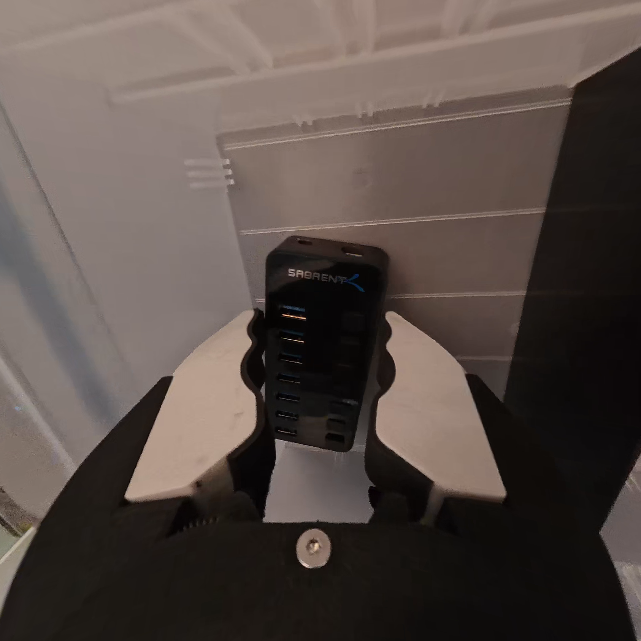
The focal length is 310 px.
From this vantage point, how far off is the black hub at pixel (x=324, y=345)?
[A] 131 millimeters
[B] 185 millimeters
A
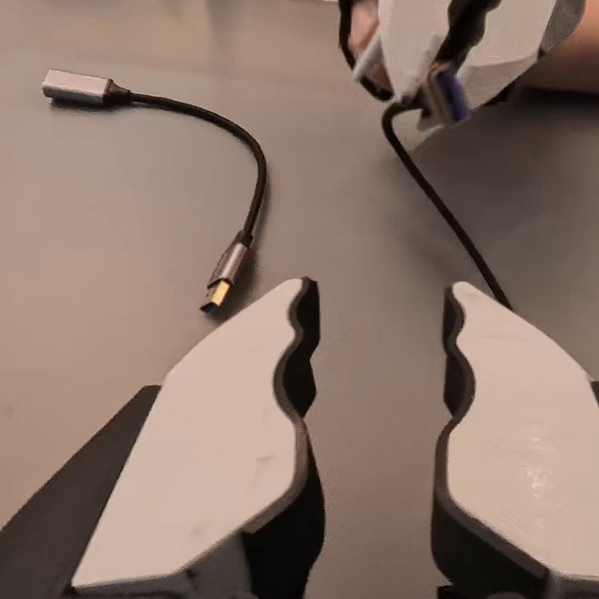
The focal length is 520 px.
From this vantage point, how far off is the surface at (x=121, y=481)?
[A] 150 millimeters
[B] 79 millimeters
B
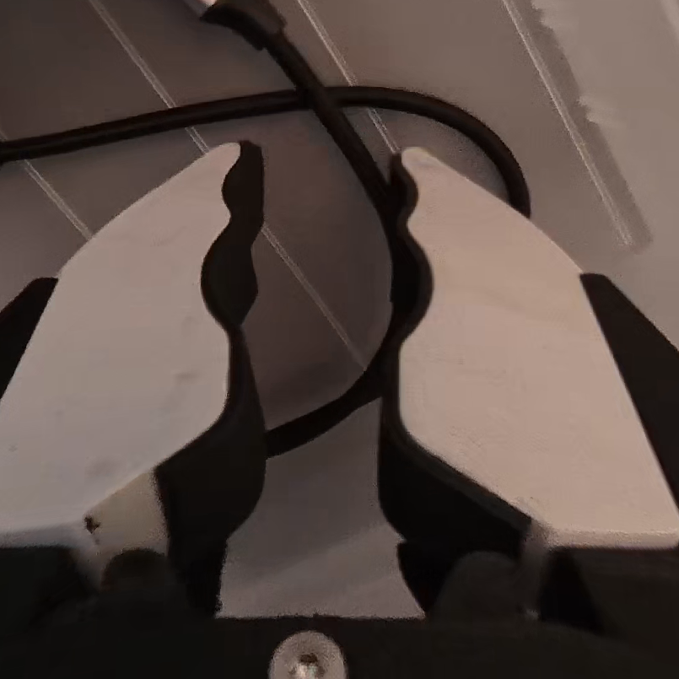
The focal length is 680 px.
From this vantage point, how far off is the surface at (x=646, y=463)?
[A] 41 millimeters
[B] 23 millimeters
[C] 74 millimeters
C
